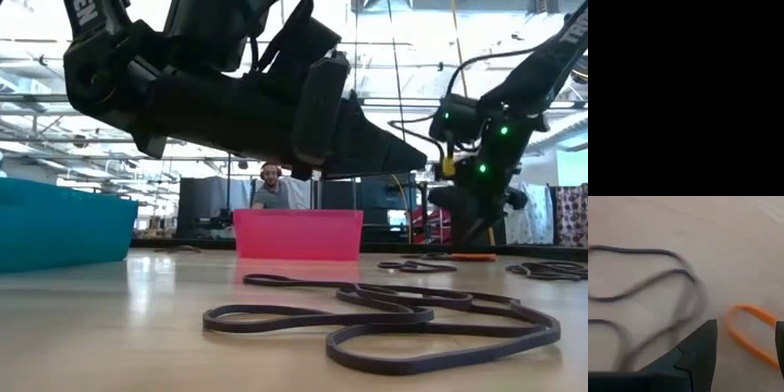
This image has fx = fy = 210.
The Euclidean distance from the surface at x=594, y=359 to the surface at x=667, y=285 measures 6 cm.
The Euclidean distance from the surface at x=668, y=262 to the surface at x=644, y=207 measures 4 cm.
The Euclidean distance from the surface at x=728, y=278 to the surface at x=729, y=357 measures 5 cm.
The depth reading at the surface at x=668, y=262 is 14 cm.
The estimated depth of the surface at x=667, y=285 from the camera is 13 cm.
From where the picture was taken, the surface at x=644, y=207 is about 14 cm away.
